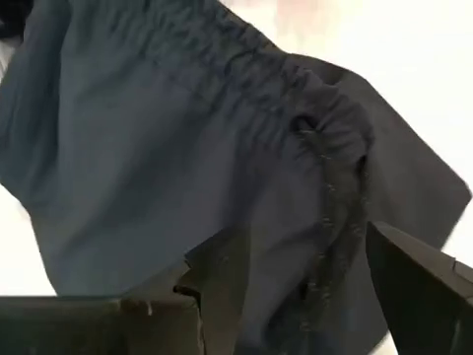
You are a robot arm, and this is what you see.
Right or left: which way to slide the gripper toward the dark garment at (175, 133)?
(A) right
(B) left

B

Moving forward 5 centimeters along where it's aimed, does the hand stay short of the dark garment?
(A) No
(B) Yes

B

